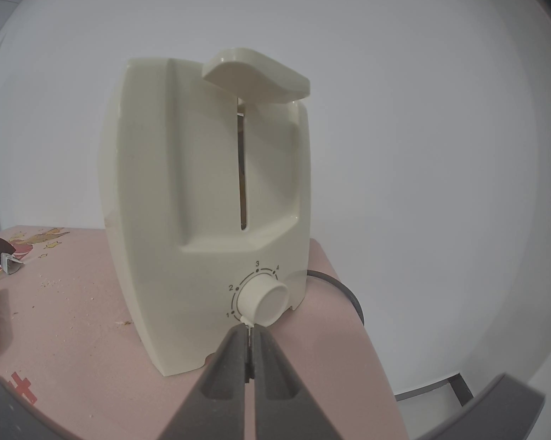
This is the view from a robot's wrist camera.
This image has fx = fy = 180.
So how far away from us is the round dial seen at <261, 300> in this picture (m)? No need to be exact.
0.09 m
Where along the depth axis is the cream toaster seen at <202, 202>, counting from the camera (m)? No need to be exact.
0.08 m
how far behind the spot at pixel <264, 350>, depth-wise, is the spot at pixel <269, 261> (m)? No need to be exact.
0.04 m
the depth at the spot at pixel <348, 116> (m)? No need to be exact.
0.29 m
